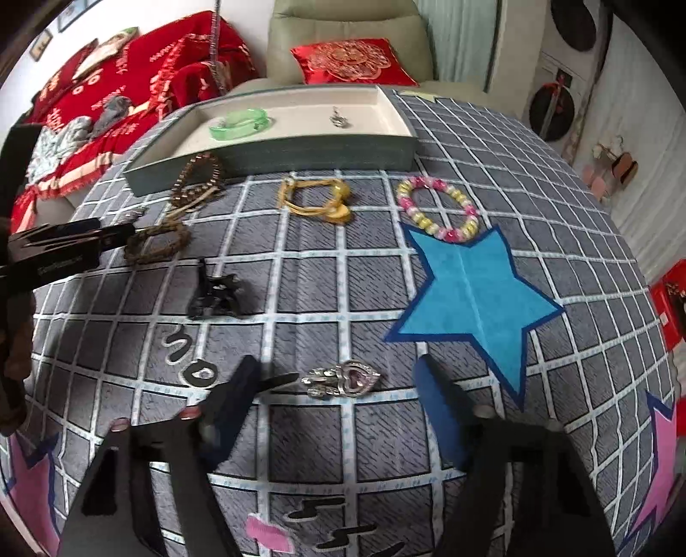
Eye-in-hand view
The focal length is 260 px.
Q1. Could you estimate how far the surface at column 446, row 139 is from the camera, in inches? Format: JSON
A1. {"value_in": 10.4}

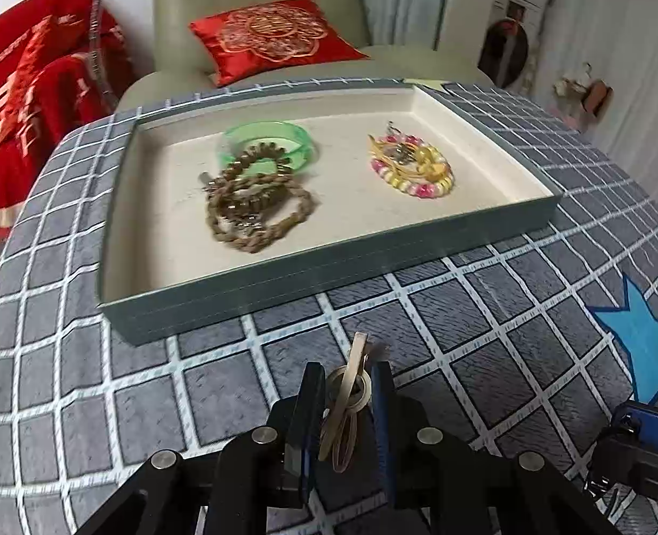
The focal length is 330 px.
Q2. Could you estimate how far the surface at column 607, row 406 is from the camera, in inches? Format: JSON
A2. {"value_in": 4.9}

